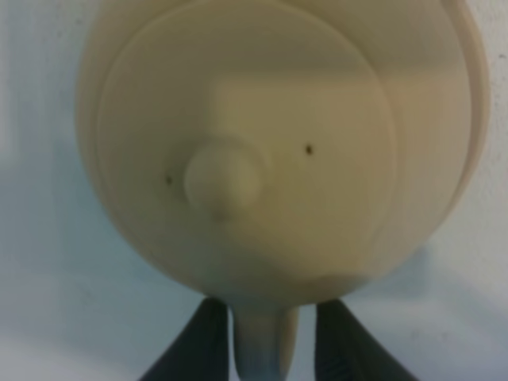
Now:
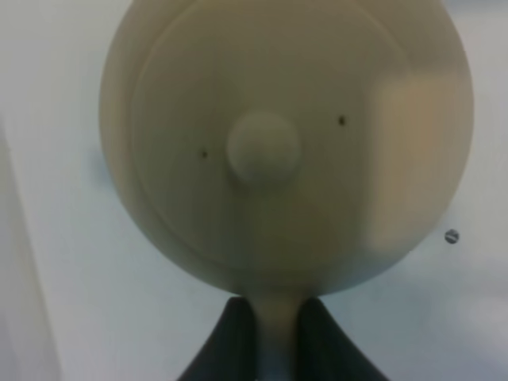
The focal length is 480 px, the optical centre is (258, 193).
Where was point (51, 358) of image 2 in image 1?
out of view
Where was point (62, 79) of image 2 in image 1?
out of view
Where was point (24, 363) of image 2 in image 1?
out of view
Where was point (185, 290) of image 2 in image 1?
out of view
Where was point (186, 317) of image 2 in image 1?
out of view
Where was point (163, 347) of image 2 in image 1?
out of view
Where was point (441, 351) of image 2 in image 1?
out of view
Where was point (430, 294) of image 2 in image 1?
out of view
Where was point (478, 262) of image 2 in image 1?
out of view
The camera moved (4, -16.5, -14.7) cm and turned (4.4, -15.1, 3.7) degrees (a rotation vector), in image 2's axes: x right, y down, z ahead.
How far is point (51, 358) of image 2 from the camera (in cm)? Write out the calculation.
Match in image 1: out of view, so can't triangulate
Estimated depth ≈ 37.4 cm
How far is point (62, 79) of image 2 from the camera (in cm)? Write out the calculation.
Match in image 1: out of view, so can't triangulate
Estimated depth ≈ 30.6 cm
